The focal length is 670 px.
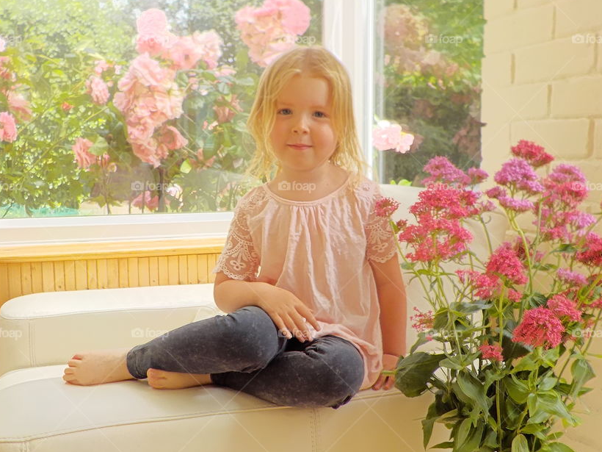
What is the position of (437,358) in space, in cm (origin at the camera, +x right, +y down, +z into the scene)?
(24, 23, 118)

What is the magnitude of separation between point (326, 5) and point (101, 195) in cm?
107

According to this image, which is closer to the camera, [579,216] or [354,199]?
[579,216]

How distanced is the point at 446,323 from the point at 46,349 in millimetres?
1049

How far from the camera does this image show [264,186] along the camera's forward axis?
60.6 inches

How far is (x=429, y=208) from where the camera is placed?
3.60 feet

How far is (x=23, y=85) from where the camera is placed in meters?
2.10

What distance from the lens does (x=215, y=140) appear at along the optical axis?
7.65 feet

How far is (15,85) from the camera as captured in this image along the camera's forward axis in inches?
82.1

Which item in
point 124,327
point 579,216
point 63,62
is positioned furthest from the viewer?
point 63,62

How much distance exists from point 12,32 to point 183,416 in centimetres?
147

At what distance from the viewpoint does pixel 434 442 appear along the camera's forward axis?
4.25 ft

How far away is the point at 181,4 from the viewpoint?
229 cm

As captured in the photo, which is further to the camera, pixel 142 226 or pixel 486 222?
pixel 142 226

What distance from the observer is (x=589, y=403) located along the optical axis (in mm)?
1405

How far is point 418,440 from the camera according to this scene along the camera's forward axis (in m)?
1.29

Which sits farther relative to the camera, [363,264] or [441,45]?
[441,45]

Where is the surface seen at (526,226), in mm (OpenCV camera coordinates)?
(515, 2, 1554)

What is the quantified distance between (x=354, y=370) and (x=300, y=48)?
705 mm

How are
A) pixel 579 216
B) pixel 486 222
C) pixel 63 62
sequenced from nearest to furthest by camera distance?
pixel 579 216
pixel 486 222
pixel 63 62

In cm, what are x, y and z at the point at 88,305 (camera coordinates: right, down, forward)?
(-55, 21, 174)

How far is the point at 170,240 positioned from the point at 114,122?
1.41 feet

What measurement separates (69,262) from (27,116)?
1.62ft
